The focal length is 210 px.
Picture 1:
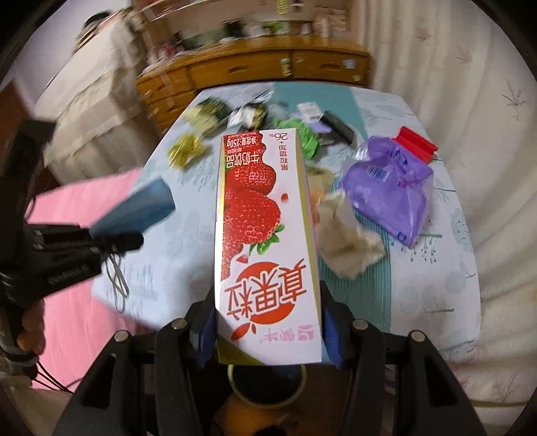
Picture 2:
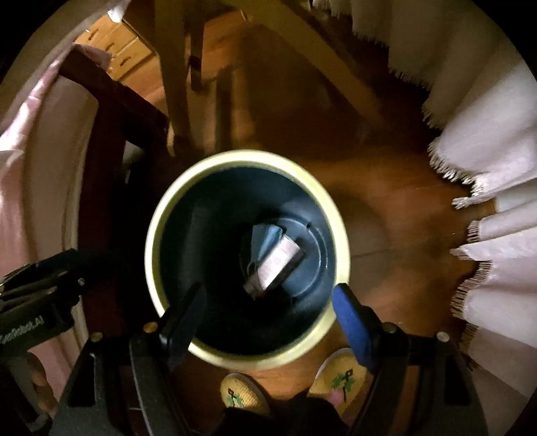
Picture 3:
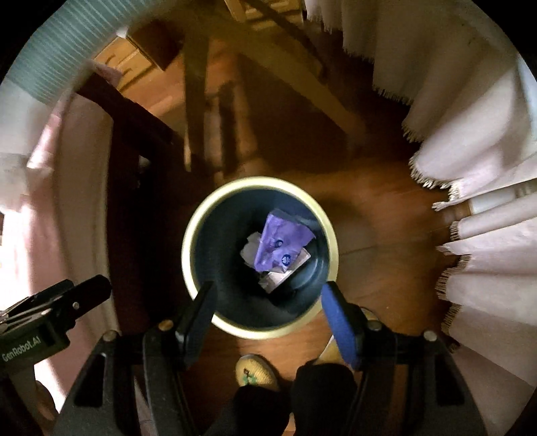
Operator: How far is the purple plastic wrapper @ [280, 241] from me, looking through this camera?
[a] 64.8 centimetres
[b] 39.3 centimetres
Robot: b
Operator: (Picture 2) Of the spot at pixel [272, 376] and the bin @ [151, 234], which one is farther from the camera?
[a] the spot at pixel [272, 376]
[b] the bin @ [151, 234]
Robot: a
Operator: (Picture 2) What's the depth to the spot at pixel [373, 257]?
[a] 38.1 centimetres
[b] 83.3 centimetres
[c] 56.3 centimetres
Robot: a
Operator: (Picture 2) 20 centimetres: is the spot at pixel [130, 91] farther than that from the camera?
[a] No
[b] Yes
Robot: b
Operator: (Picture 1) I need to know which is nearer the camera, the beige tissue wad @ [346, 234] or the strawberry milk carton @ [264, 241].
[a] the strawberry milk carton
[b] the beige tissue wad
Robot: a
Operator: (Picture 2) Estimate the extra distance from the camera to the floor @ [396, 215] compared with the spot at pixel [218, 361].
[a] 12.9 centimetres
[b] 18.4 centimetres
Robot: b
